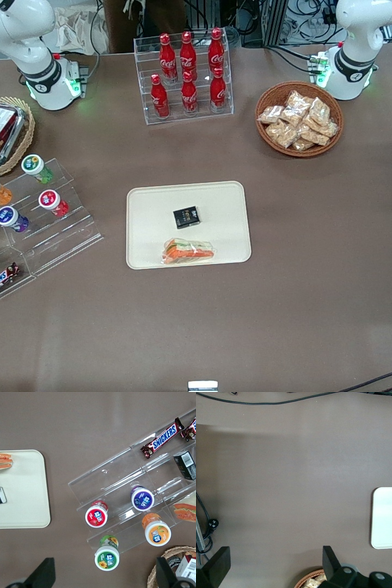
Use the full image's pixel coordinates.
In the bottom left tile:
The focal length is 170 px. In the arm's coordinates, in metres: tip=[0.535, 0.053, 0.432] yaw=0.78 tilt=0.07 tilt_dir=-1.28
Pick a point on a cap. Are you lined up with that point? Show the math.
Cap: pixel (107, 558)
Going straight down, the gripper lands at: (119, 491)
Offset right in the picture ≈ -0.024 m
Offset up in the picture ≈ -0.120 m
Picture right, in the arm's axes = (cos(yaw), sin(yaw)) = (cos(0.78), sin(0.78)) = (0.711, 0.703)
Picture up, in the arm's axes = (-sin(yaw), cos(yaw)) = (-0.703, 0.711)
Move = offset right × picture right + offset up × picture up = -0.024 × (0.711, 0.703) + (-0.120) × (-0.703, 0.711) = (0.067, -0.102) m
Target = tip + move = (0.535, 0.053) + (0.067, -0.102) = (0.602, -0.049) m
Distance to move = √(0.067² + (-0.102)²) = 0.122 m
Lined up (within 0.02 m)? 0.122 ≥ 0.02, so no
